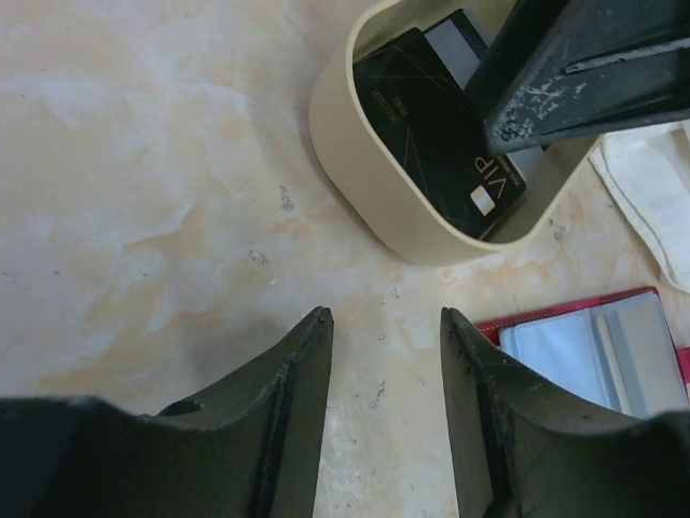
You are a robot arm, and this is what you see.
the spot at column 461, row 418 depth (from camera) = 98mm
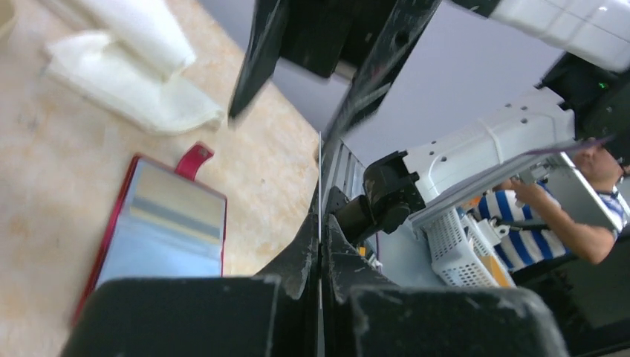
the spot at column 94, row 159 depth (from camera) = 264mm
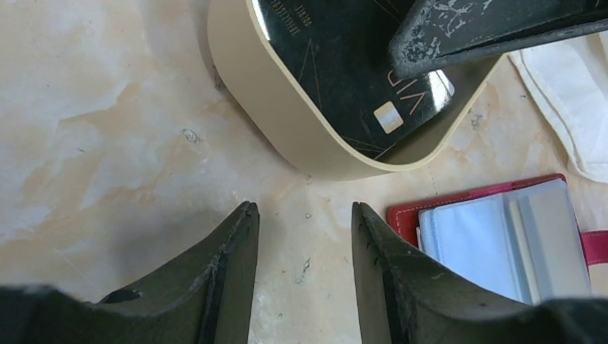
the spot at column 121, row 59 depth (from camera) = 150mm
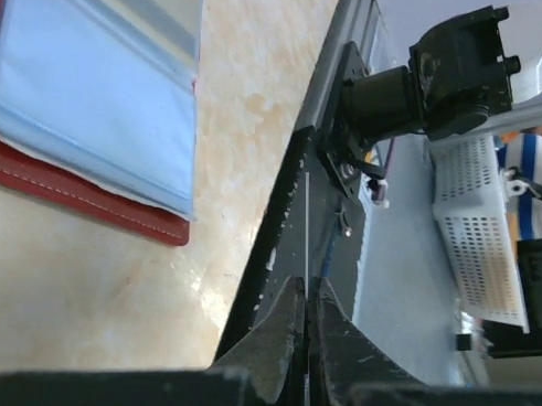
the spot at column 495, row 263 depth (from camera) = 763mm
